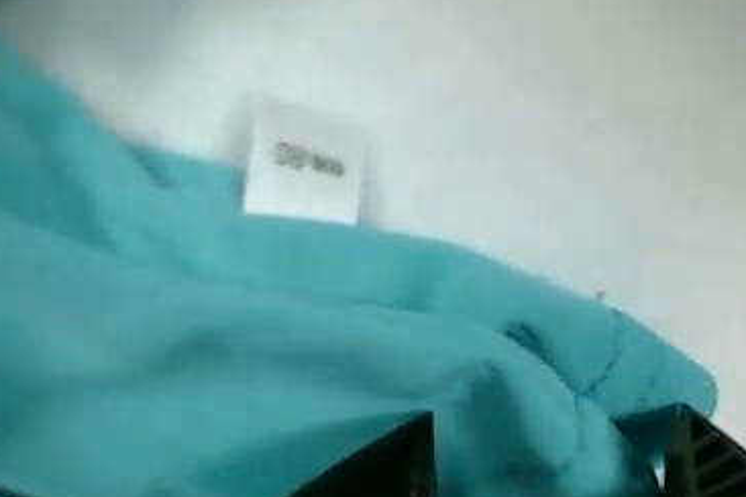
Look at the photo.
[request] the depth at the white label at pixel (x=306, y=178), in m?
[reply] 0.130
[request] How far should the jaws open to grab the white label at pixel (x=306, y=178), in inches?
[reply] 0.6
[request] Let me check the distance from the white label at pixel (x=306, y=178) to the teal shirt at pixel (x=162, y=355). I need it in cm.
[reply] 3.2
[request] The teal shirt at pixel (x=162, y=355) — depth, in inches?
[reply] 5.1
